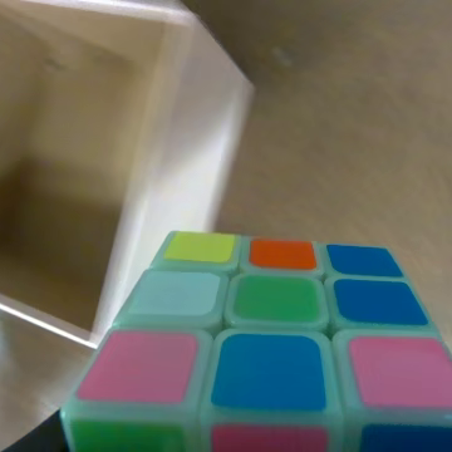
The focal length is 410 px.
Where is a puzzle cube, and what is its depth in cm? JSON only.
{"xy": [128, 412], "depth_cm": 5.7}
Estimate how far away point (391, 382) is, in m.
0.063
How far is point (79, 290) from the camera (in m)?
0.299
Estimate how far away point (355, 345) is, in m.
0.070
